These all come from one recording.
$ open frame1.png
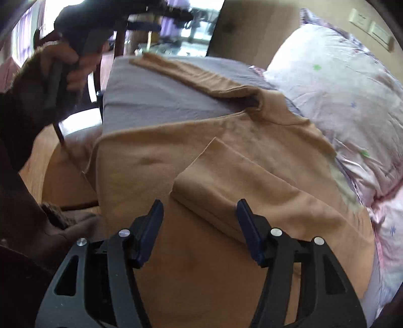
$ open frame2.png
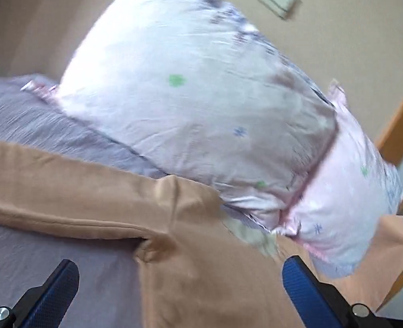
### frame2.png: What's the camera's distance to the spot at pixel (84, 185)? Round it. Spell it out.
Ten inches.

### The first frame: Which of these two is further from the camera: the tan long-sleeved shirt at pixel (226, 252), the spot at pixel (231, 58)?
The spot at pixel (231, 58).

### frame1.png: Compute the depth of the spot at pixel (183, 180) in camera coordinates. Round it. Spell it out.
Five inches.

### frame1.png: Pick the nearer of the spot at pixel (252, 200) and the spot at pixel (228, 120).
The spot at pixel (252, 200).

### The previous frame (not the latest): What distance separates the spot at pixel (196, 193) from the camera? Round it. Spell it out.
Five inches.

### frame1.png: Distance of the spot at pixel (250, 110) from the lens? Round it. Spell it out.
Nine inches.

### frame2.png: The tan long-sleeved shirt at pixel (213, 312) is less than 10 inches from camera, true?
Yes.

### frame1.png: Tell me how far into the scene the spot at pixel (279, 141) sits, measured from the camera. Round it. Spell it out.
Nine inches.

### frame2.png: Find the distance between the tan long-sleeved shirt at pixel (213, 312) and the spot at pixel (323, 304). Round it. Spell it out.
Six inches.

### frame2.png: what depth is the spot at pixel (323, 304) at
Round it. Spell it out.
Three inches.

